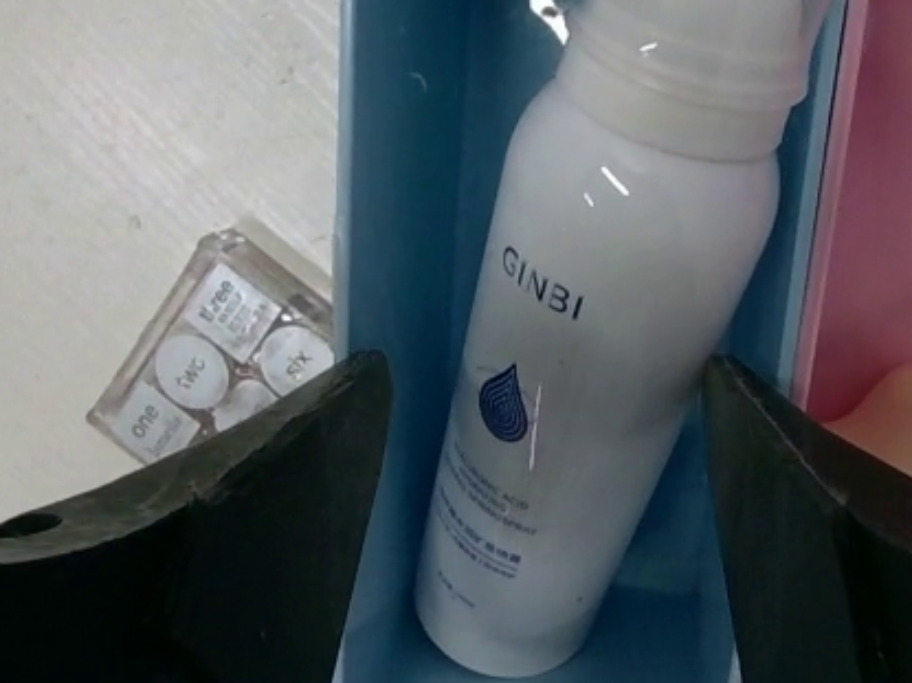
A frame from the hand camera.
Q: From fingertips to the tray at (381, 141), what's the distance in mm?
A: About 49 mm
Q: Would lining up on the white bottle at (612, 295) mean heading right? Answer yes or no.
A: Yes
